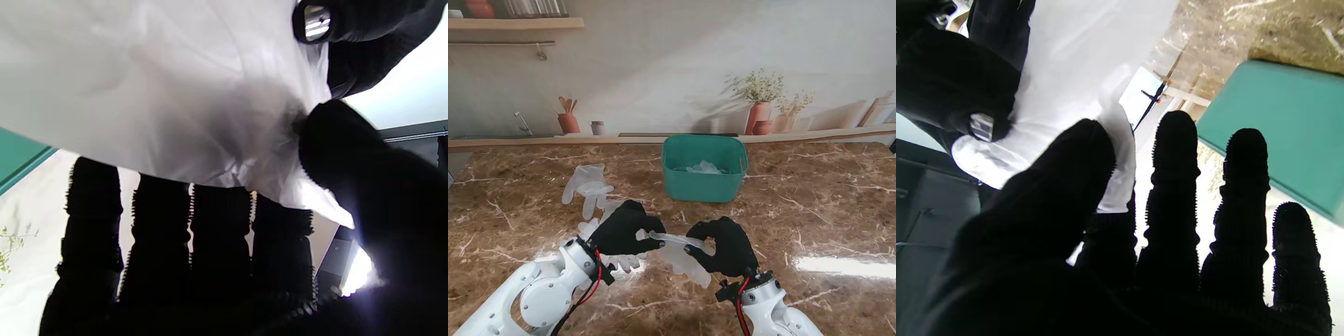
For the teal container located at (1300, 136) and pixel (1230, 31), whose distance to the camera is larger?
pixel (1230, 31)
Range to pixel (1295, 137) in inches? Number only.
10.8
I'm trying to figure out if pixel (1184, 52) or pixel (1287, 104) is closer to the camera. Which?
pixel (1287, 104)
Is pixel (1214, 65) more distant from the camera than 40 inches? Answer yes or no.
No
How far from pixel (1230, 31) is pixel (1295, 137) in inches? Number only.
6.6
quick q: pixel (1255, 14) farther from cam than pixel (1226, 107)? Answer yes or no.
No
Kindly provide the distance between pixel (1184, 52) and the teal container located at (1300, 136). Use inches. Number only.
13.1
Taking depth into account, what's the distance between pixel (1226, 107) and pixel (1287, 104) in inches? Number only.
3.4
